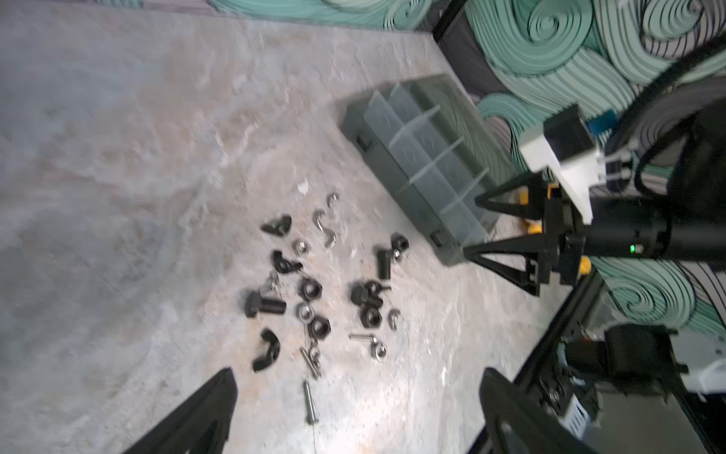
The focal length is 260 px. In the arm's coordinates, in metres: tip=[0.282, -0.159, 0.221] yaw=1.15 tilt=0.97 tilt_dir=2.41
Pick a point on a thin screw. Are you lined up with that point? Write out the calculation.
Thin screw: at (306, 386)
Spot straight below the gripper: (276, 363)
Offset right in the picture ~ 0.034 m
Offset up in the picture ~ -0.022 m
Picture right, in the arm's axes = (cos(yaw), sin(yaw)) = (cos(1.15), sin(1.15)) = (0.408, 0.913)
Picture up, in the arm's axes = (-sin(yaw), cos(yaw)) = (-0.913, 0.408)
Move = offset right * picture right + offset up * picture up = 0.034 * (0.408, 0.913) + (-0.022) * (-0.913, 0.408) = (0.034, 0.022) m
Goal = tip + move = (0.282, -0.159) + (0.034, 0.022) = (0.316, -0.137) m
Length of the move = sqrt(0.034**2 + 0.022**2) = 0.040 m
Lined up (within 0.02 m)? 0.040 >= 0.02, so no
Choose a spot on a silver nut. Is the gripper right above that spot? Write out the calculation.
Silver nut: at (306, 313)
Spot straight below the gripper: (276, 363)
Offset right in the picture ~ 0.029 m
Offset up in the picture ~ 0.050 m
Picture right, in the arm's axes = (cos(yaw), sin(yaw)) = (cos(1.15), sin(1.15)) = (0.408, 0.913)
Picture up, in the arm's axes = (-sin(yaw), cos(yaw)) = (-0.913, 0.408)
Move = offset right * picture right + offset up * picture up = 0.029 * (0.408, 0.913) + 0.050 * (-0.913, 0.408) = (-0.034, 0.047) m
Goal = tip + move = (0.282, -0.159) + (-0.034, 0.047) = (0.248, -0.112) m
Length of the move = sqrt((-0.034)**2 + 0.047**2) = 0.058 m
Lined up (within 0.02 m)? 0.058 >= 0.02, so no
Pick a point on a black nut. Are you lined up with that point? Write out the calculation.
Black nut: at (371, 319)
Spot straight below the gripper: (276, 363)
Offset right in the picture ~ 0.118 m
Offset up in the picture ~ 0.048 m
Picture right, in the arm's axes = (cos(yaw), sin(yaw)) = (cos(1.15), sin(1.15)) = (0.408, 0.913)
Picture up, in the arm's axes = (-sin(yaw), cos(yaw)) = (-0.913, 0.408)
Move = offset right * picture right + offset up * picture up = 0.118 * (0.408, 0.913) + 0.048 * (-0.913, 0.408) = (0.004, 0.127) m
Goal = tip + move = (0.282, -0.159) + (0.004, 0.127) = (0.286, -0.032) m
Length of the move = sqrt(0.004**2 + 0.127**2) = 0.127 m
Lined up (within 0.02 m)? 0.127 >= 0.02, so no
